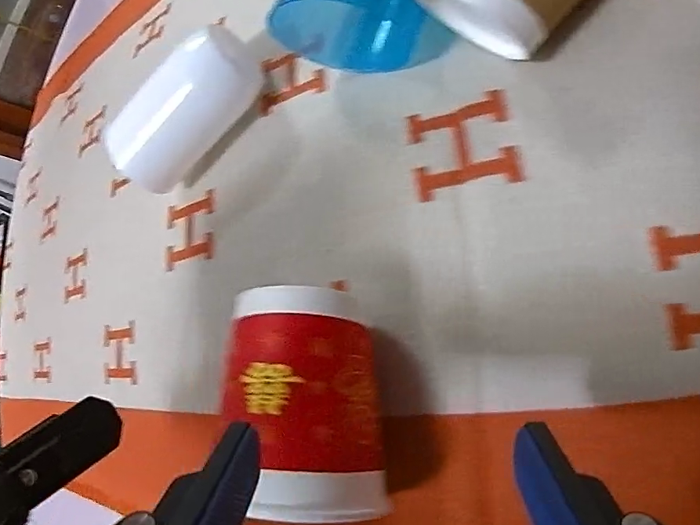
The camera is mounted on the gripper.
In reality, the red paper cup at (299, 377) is 5.4 centimeters wide.
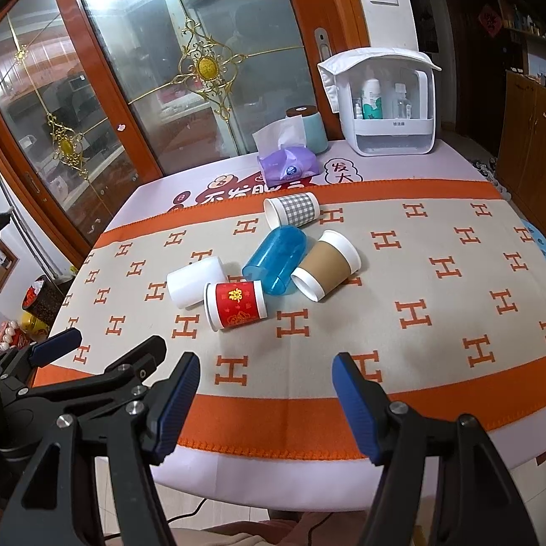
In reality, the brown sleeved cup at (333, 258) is 6.1 centimeters wide.
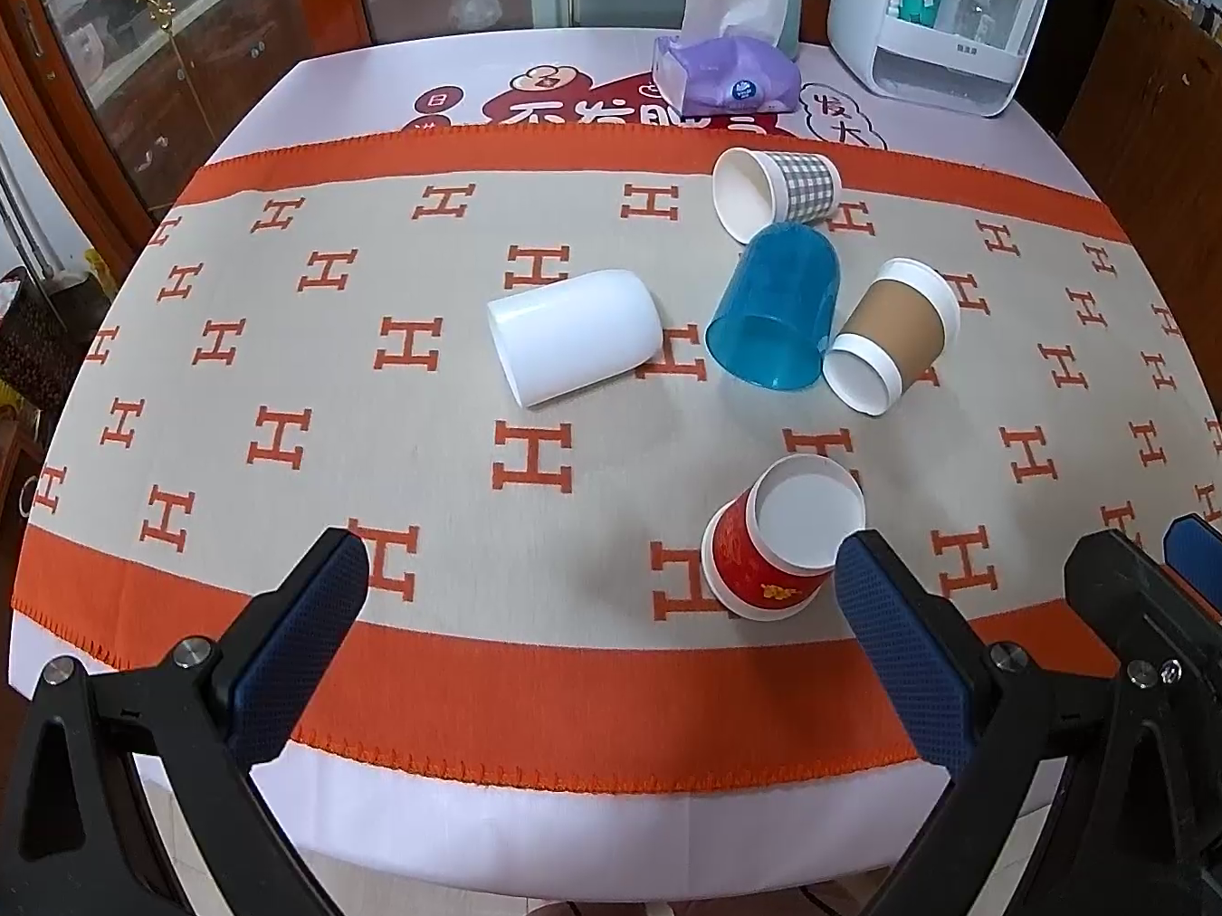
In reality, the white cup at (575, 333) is 6.2 centimeters wide.
